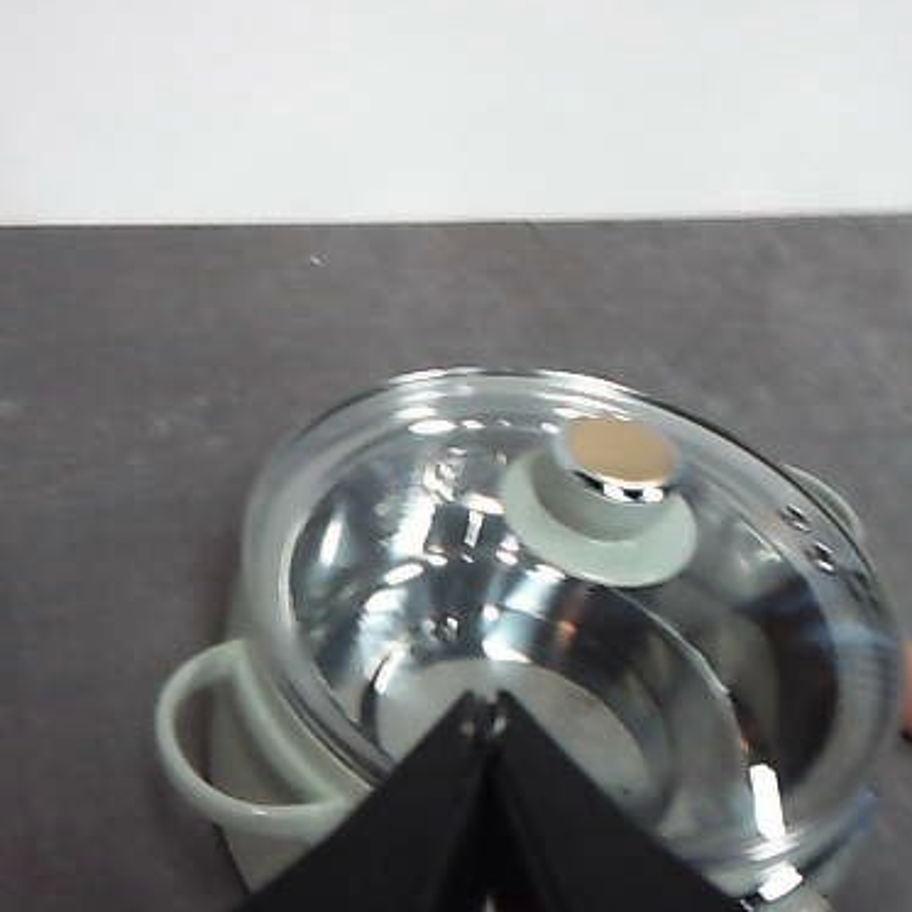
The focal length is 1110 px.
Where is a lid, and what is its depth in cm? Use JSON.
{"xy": [546, 539], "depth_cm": 35.5}
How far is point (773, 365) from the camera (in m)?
0.802
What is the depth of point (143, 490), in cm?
57.5
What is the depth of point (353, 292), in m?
0.760
